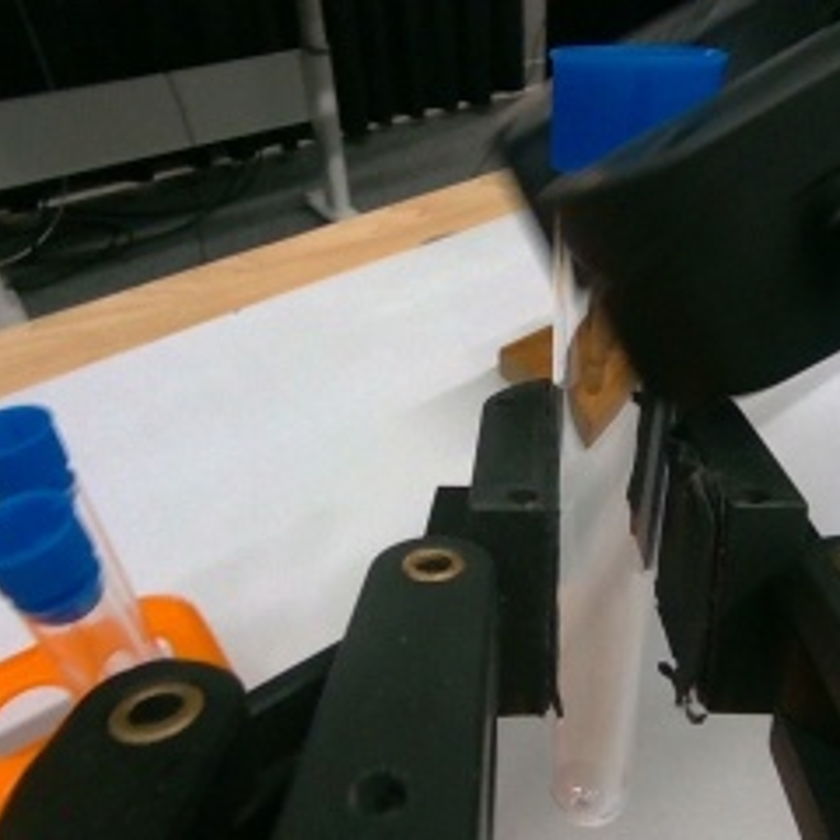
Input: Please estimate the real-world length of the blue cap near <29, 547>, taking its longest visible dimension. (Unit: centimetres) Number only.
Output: 2.3
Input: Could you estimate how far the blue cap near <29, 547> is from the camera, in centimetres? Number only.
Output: 12.1
